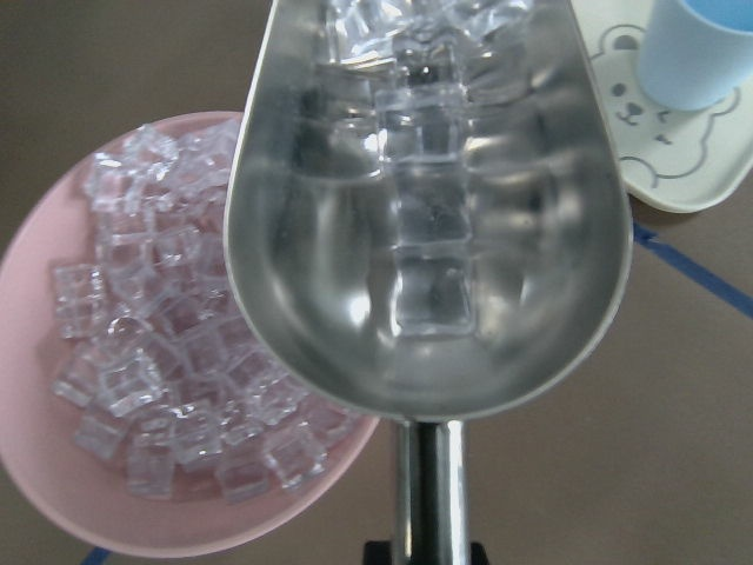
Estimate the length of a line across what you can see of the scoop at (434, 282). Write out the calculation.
Real span ≈ 9.3 cm
Endpoints: (231, 282), (625, 282)
Span in the image = 625 - 231 = 394 px
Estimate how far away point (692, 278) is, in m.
0.31
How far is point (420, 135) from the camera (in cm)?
15.6
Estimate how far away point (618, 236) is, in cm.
13.3
